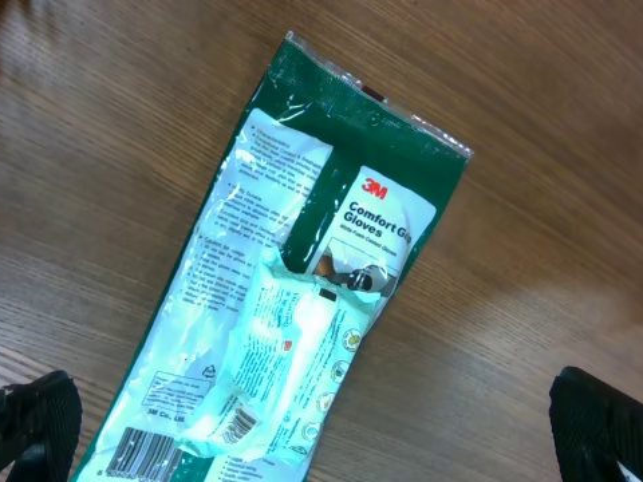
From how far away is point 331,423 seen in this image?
29.5 cm

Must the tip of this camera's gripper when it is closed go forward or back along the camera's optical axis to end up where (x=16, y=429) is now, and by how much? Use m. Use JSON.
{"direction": "back", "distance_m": 0.024}

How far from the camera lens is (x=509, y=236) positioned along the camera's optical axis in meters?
0.308

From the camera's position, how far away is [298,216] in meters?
0.256

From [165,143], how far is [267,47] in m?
0.081

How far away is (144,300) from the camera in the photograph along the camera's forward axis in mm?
255

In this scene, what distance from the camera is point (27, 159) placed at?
9.11 inches

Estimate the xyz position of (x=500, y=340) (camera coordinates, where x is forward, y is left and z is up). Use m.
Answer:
(0.318, -0.132, -0.074)

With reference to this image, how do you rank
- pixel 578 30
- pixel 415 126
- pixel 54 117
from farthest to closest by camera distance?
pixel 578 30 > pixel 415 126 > pixel 54 117

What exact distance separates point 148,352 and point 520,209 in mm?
261

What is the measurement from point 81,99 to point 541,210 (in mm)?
304

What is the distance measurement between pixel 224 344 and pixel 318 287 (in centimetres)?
6.6

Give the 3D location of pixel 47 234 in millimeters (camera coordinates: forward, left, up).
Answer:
(238, 150, 3)

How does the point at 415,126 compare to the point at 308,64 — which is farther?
the point at 415,126

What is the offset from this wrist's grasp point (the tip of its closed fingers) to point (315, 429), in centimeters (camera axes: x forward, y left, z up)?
(15.0, 0.4, -7.3)

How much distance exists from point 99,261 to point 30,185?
0.053 metres

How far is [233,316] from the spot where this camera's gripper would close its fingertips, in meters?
0.166

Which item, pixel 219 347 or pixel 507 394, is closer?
pixel 219 347

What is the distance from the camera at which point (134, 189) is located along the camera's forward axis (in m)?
0.246

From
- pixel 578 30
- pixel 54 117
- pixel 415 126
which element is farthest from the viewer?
pixel 578 30

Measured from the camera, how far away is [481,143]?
11.57 inches

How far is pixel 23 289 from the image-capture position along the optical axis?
239 mm

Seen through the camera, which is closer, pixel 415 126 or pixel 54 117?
pixel 54 117

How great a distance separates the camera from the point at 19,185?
23.2 centimetres

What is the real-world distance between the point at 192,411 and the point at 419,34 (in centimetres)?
26.9

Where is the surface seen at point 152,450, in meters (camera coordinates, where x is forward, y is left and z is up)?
(0.250, 0.098, -0.121)

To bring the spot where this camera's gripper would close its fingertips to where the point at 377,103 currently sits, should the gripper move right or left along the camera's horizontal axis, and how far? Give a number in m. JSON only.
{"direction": "right", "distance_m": 0.033}
